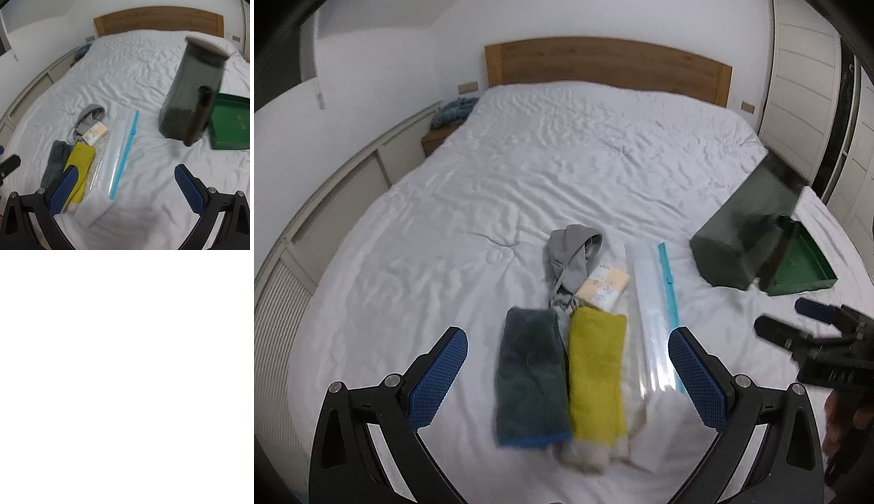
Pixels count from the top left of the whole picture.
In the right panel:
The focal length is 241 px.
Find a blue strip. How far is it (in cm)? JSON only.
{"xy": [669, 287], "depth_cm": 33.4}
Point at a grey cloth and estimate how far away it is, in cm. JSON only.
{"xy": [574, 256], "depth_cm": 33.5}
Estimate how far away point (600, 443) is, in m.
0.171
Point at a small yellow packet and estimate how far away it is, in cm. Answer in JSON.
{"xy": [603, 287], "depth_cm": 31.8}
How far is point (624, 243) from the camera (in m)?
0.395
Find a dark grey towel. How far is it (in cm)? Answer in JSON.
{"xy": [531, 376], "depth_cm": 23.0}
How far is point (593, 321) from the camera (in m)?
0.276
